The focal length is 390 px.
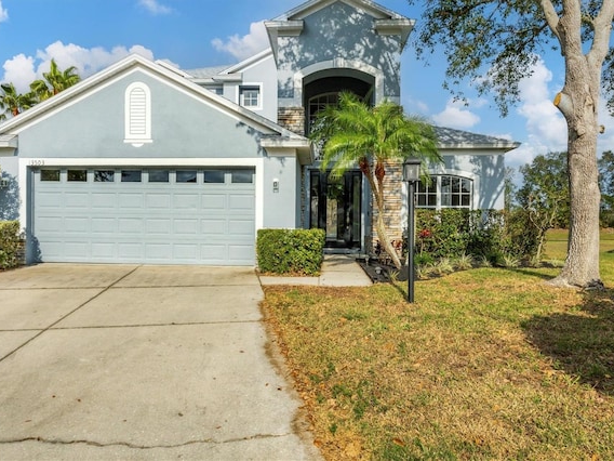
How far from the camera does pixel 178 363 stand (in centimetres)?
410

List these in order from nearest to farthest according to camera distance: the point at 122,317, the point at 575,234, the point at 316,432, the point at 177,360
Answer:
1. the point at 316,432
2. the point at 177,360
3. the point at 122,317
4. the point at 575,234

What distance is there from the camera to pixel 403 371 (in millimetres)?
3840

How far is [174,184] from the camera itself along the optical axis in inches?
383

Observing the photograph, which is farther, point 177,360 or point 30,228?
point 30,228

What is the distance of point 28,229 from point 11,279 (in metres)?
2.16

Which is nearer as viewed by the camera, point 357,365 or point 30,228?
point 357,365

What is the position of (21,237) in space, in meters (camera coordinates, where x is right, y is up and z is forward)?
(-7.15, -0.17, 9.50)

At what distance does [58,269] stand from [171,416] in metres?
7.56

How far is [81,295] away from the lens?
674 centimetres

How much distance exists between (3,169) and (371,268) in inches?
378

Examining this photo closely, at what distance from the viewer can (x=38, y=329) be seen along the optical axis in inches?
200

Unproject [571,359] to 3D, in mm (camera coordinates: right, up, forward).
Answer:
(2785, -1361, 4119)

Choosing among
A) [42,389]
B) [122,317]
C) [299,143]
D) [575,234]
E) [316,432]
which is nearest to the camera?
[316,432]

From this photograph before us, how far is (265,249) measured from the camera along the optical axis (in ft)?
29.4

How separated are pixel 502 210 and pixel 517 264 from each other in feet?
6.71

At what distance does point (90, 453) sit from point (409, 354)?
10.2 feet

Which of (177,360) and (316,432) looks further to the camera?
(177,360)

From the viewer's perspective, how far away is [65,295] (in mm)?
6718

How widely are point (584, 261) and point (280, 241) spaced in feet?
20.0

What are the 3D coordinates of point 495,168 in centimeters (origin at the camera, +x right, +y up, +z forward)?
(623, 205, 1285)

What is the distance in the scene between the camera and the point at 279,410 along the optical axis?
318 cm

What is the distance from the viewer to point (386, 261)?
10.7m
